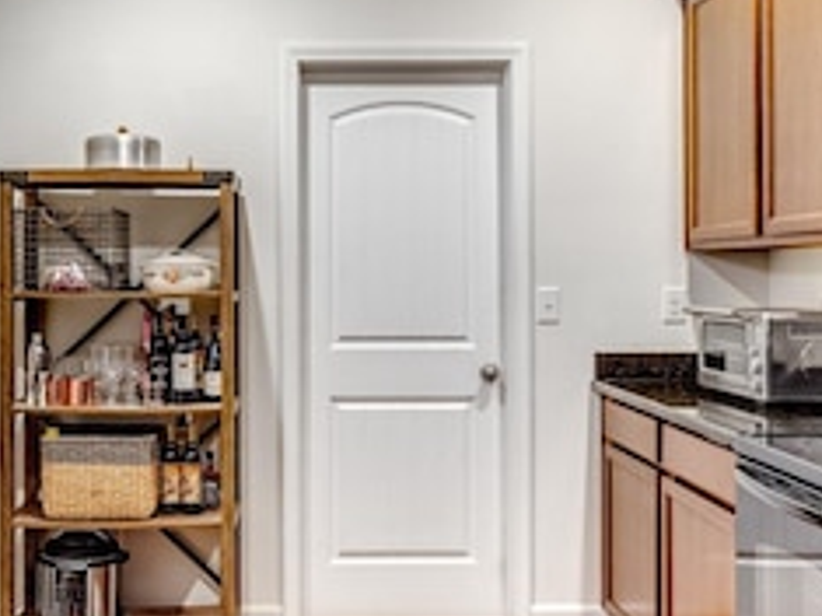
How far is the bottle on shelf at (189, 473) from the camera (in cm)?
363.5
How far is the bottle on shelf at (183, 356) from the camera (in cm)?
365.6
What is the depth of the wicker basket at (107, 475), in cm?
355.3
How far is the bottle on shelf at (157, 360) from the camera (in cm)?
368.6
